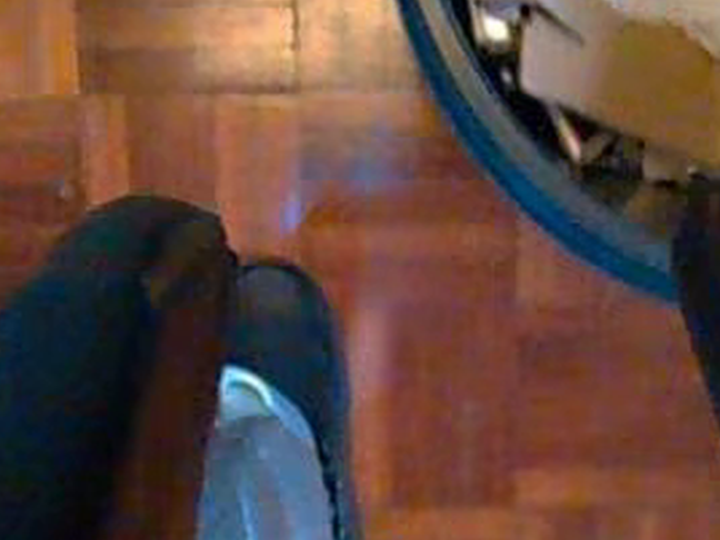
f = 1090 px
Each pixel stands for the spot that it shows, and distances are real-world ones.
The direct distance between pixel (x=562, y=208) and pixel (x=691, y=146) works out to 121 mm.
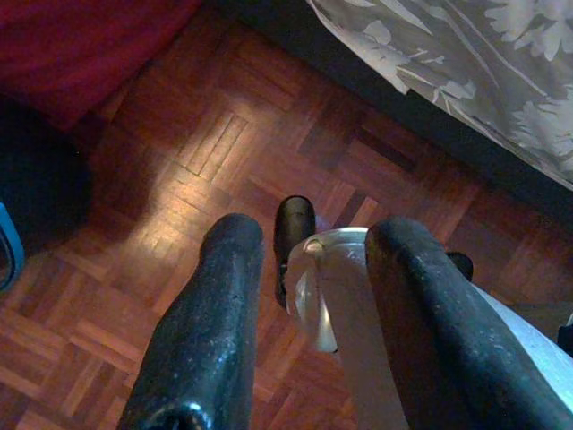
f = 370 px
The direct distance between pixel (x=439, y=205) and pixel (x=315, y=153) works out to 240 mm.
